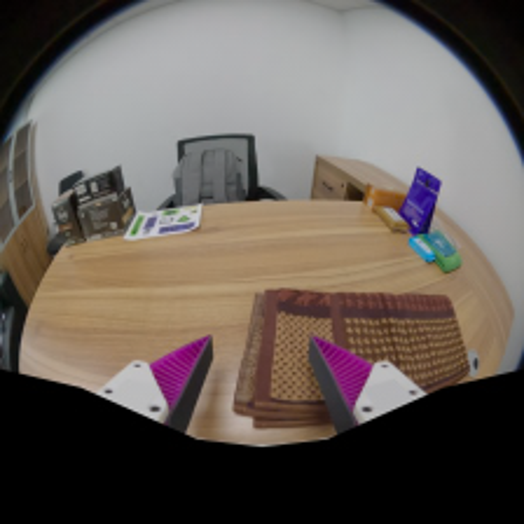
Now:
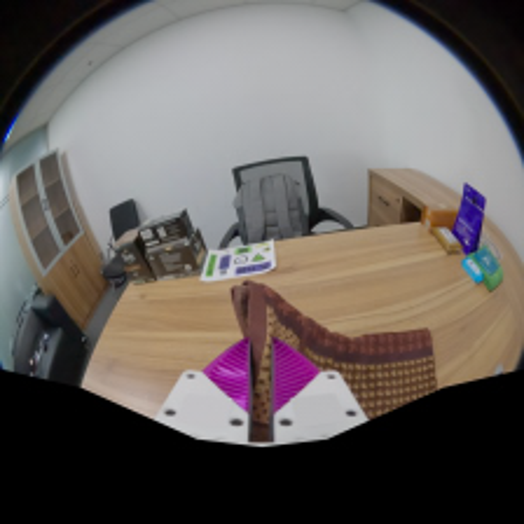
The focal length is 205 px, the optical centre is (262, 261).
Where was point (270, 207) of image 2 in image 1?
[207, 179]
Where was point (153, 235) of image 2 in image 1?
[86, 190]
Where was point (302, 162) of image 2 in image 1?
[248, 141]
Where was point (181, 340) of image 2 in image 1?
[96, 297]
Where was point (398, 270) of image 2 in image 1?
[333, 238]
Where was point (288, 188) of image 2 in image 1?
[229, 163]
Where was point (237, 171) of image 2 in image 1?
[181, 144]
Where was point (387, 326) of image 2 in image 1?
[317, 289]
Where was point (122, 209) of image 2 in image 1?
[71, 181]
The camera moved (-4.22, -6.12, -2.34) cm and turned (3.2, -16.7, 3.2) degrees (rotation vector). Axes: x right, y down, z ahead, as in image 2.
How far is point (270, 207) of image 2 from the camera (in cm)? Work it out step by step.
In image 1: (207, 179)
Lens distortion: too large to triangulate
Depth by eye: about 92.1 cm
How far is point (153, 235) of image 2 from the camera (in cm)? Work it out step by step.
In image 1: (86, 190)
Lens distortion: too large to triangulate
Depth by eye: about 45.6 cm
